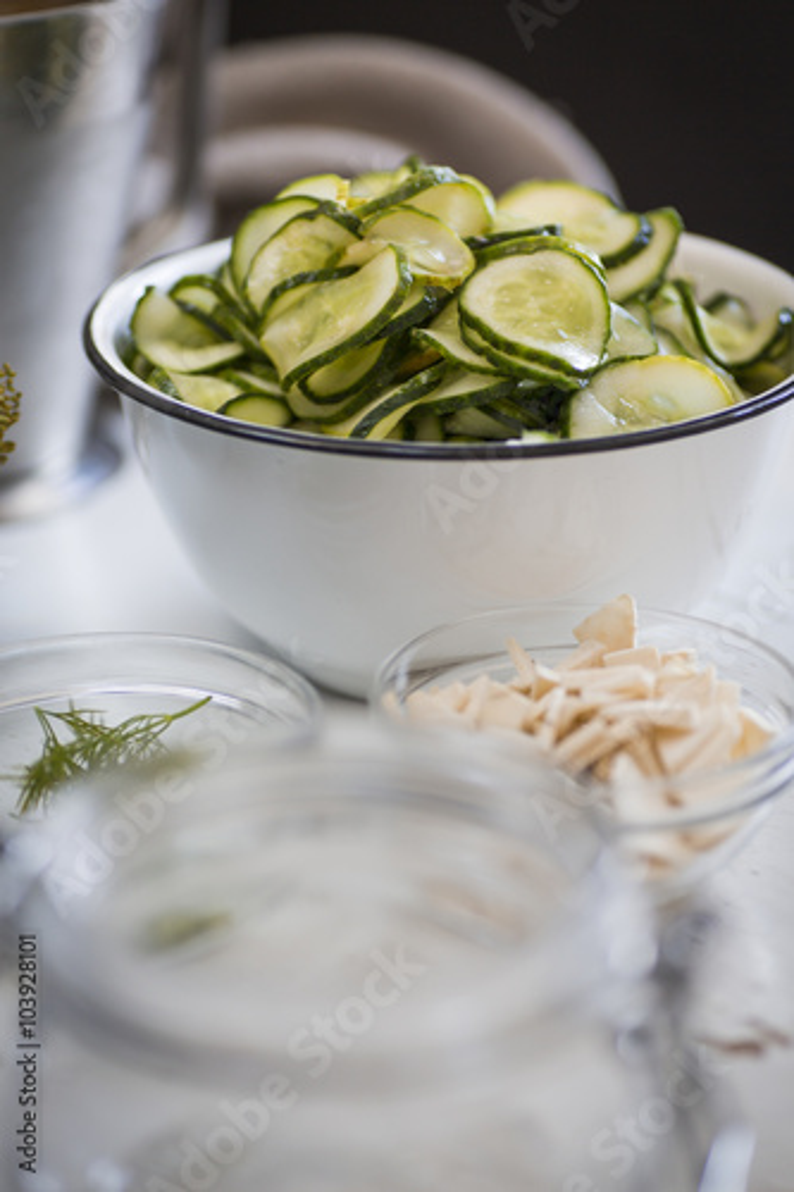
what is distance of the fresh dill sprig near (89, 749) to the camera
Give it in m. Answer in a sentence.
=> The fresh dill sprig near (89, 749) has a depth from the camera of 0.571 m.
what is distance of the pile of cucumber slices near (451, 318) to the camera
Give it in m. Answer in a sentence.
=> The pile of cucumber slices near (451, 318) has a depth from the camera of 0.634 m.
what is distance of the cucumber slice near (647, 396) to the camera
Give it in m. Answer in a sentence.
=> The cucumber slice near (647, 396) has a depth from the camera of 0.620 m.
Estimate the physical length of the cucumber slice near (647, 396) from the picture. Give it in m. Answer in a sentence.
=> The length of the cucumber slice near (647, 396) is about 0.045 m.
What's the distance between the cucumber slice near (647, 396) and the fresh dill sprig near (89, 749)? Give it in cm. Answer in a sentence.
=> As the crow flies, the cucumber slice near (647, 396) to the fresh dill sprig near (89, 749) is 18.6 cm.
